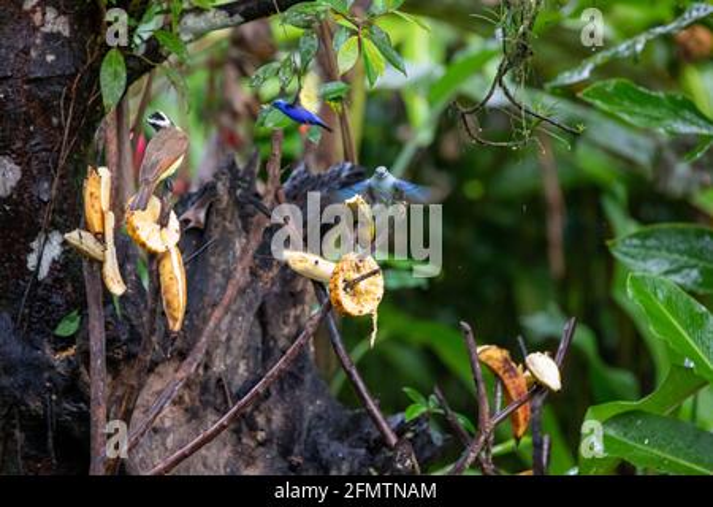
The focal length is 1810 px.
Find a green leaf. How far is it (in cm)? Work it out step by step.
Location: (648, 403)
Edges: (580, 457), (693, 373)
Apparent span = sqrt((693 - 580)^2 + (457 - 373)^2) = 141 px
Actual span: about 22.8 cm
Distance from the camera = focal length * actual span / apparent span = 1810 * 22.8 / 141 = 292.7 cm
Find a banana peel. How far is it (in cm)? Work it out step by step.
Location: (509, 384)
Edges: (493, 346), (526, 430)
Apparent span = sqrt((526 - 493)^2 + (430 - 346)^2) = 90 px
Actual span: about 13.2 cm
Distance from the camera = focal length * actual span / apparent span = 1810 * 13.2 / 90 = 265.5 cm
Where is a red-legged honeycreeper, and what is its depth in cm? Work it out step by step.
Location: (300, 114)
Edges: (273, 102), (330, 129)
Apparent span = sqrt((330 - 273)^2 + (129 - 102)^2) = 63 px
Actual span: about 8.8 cm
Distance from the camera = focal length * actual span / apparent span = 1810 * 8.8 / 63 = 252.8 cm
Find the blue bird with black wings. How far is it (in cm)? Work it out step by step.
Location: (387, 190)
Edges: (338, 190), (430, 192)
Apparent span = sqrt((430 - 338)^2 + (192 - 190)^2) = 92 px
Actual span: about 13.2 cm
Distance from the camera = focal length * actual span / apparent span = 1810 * 13.2 / 92 = 259.7 cm
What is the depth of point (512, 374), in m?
2.651
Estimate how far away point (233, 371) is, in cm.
276.3
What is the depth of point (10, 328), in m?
2.562
